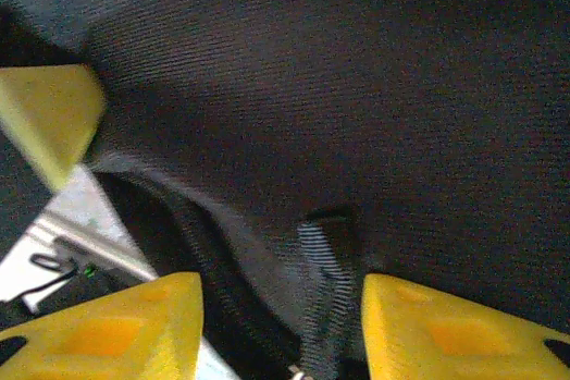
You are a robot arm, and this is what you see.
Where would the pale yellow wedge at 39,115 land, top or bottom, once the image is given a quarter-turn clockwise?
top
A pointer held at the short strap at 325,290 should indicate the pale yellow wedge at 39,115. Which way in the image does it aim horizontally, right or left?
left
